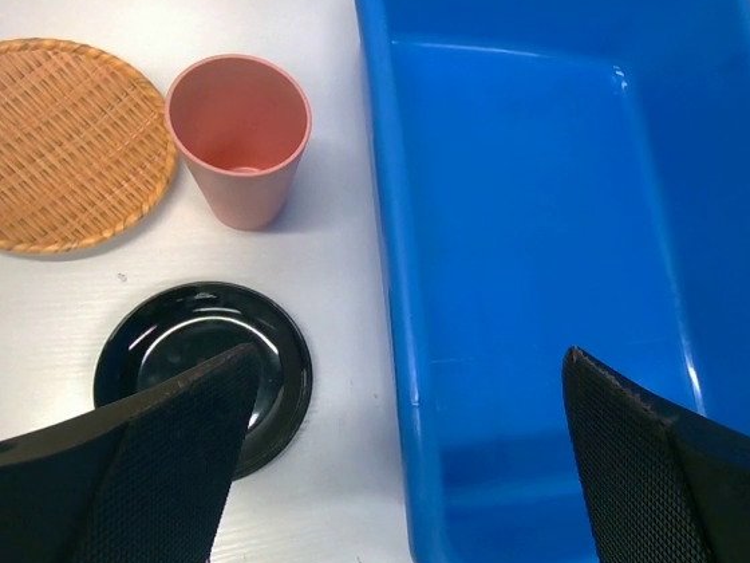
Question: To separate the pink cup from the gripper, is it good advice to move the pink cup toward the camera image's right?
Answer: no

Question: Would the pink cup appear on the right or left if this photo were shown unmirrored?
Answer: left

